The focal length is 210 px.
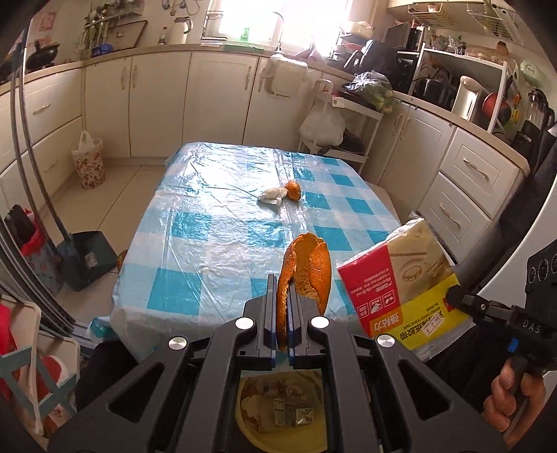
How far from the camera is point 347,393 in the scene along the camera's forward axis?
0.041 metres

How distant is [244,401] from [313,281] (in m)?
0.514

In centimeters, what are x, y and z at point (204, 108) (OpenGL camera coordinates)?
(-40.6, 66.0, -102.0)

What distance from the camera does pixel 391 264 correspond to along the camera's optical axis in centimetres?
16.9

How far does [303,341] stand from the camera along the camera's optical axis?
66 mm

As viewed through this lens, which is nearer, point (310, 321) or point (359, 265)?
point (310, 321)

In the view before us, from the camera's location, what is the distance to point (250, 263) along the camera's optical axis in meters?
0.263

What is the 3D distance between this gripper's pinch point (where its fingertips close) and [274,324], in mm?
55

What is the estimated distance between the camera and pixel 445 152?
0.649 m

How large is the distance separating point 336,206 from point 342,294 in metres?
0.217

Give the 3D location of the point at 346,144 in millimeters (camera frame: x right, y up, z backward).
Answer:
(384, 447, -1067)

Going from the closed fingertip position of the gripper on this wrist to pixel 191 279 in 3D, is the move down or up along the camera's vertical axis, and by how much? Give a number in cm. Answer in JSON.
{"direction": "down", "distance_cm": 2.5}

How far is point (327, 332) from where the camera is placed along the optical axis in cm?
6.7

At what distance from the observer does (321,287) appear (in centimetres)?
12.0

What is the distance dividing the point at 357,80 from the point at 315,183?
83.6 cm

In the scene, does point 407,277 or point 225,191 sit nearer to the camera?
point 407,277

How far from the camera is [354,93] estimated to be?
0.879 m

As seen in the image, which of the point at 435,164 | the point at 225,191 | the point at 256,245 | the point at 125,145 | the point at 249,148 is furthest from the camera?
the point at 125,145

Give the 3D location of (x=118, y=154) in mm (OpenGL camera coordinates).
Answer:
(-1033, 466, -1061)

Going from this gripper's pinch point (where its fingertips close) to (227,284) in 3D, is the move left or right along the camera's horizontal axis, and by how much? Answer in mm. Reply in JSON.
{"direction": "left", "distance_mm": 55}

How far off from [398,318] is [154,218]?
0.328 m

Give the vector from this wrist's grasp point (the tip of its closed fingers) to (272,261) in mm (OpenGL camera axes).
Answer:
(-5, -11, -145)

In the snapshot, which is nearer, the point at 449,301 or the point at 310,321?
the point at 310,321

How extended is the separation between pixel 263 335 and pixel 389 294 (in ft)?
0.471

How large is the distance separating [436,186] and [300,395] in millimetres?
909

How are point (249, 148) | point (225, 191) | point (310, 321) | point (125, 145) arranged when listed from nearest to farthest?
point (310, 321), point (225, 191), point (249, 148), point (125, 145)

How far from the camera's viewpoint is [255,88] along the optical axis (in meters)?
0.990
